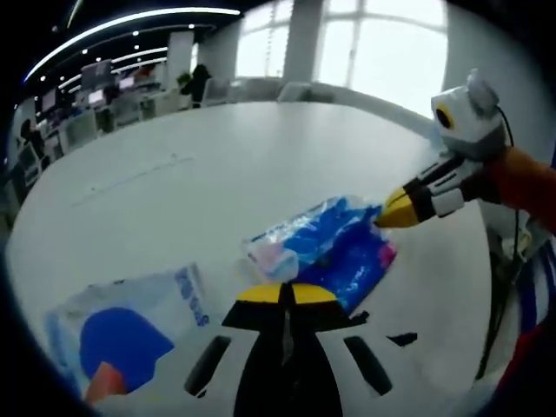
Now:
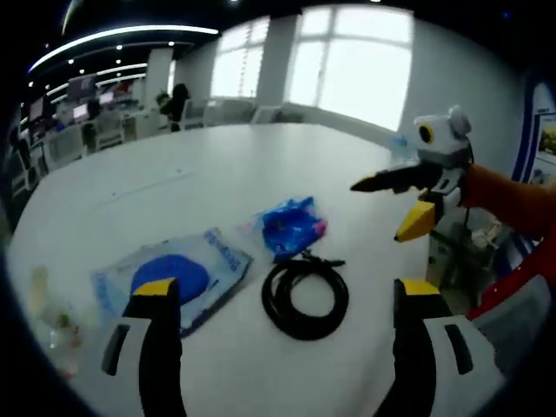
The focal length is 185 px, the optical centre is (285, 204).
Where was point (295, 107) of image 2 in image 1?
[325, 87]
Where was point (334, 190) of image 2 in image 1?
[386, 189]
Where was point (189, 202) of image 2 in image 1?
[172, 205]
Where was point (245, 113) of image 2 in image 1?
[271, 92]
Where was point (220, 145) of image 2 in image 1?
[235, 122]
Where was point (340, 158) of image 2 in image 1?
[383, 144]
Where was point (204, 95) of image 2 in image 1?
[229, 76]
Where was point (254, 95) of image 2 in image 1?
[280, 75]
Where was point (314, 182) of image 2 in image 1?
[359, 175]
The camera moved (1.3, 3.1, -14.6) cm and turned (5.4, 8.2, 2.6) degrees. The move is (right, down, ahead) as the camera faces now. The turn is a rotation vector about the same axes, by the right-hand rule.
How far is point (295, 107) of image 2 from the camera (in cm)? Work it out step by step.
Match in image 1: (325, 87)
Lens distortion: too large to triangulate
Depth ≈ 251.8 cm
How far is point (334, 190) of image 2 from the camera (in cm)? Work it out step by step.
Match in image 1: (386, 189)
Lens distortion: too large to triangulate
Depth ≈ 47.9 cm
